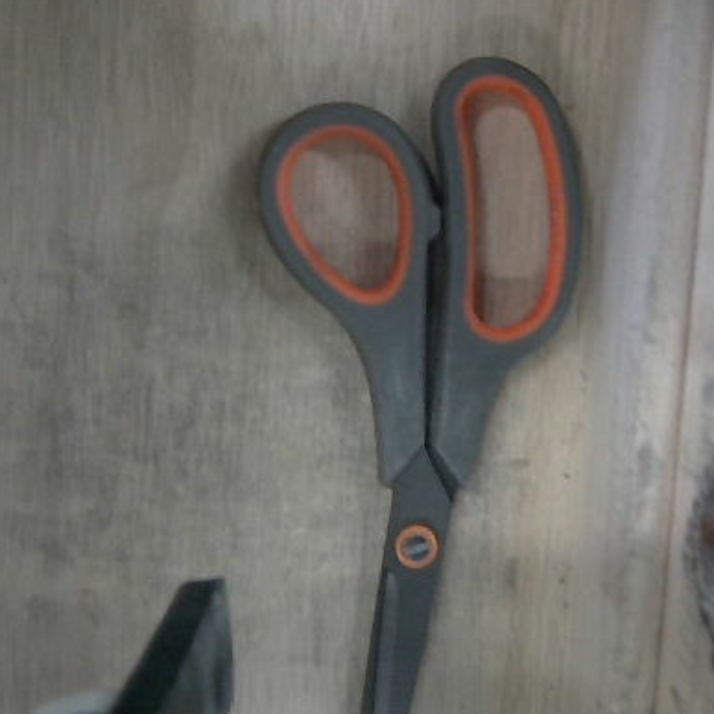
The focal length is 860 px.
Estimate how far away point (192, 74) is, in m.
0.201
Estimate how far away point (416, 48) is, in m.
0.206
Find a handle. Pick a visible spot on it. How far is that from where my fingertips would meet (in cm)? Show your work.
Where the fingertips would meet: pixel (484, 595), depth ≈ 16.0 cm
Handle: pixel (476, 353), depth ≈ 20.4 cm
Ahead = object depth - fingertip depth = 20.4 - 16.0 = 4.4 cm
Right of the fingertips ≈ 0.1 cm
Down from the fingertips ≈ -4.2 cm
Straight-line distance = sqrt(ahead^2 + right^2 + down^2) = sqrt(4.4^2 + 0.1^2 + (-4.2)^2) = 6.1 cm
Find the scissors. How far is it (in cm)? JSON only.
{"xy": [436, 353], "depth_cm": 20.4}
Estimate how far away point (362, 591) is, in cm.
21.5
